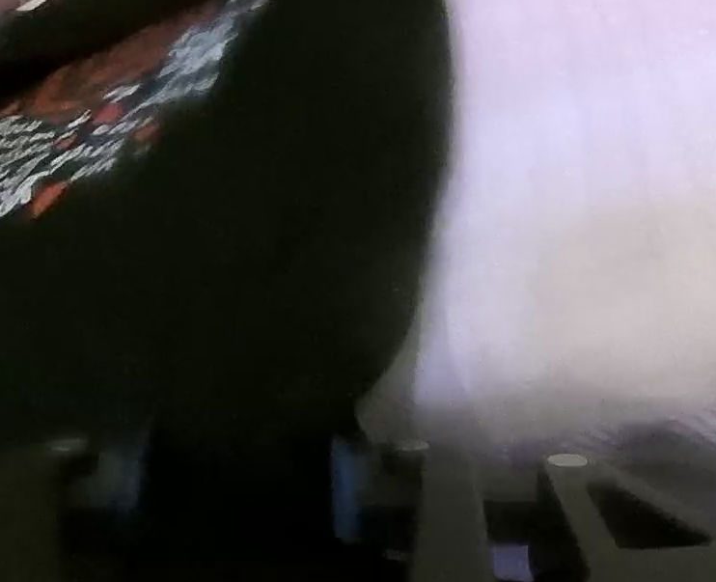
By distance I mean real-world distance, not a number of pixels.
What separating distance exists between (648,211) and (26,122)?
1.210 ft

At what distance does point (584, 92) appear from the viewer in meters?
0.209

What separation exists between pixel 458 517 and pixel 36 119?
0.398m

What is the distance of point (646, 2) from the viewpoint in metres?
0.225

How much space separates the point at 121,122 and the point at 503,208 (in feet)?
0.704

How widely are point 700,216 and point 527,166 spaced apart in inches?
2.19

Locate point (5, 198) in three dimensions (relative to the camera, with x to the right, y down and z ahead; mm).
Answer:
(-175, -45, 326)

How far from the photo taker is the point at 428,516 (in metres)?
0.077

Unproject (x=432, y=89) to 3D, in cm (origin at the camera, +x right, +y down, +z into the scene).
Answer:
(2.6, -6.6, 23.2)

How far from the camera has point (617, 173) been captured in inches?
7.01

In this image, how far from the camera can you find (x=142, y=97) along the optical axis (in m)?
0.336

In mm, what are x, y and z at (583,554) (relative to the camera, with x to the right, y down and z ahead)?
(24, 28, 70)

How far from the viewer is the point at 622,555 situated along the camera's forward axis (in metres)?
0.069

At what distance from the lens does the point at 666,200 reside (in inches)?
6.44

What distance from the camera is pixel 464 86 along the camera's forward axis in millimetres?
239

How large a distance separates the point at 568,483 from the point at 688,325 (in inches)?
2.78

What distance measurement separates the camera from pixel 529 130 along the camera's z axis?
0.207 metres
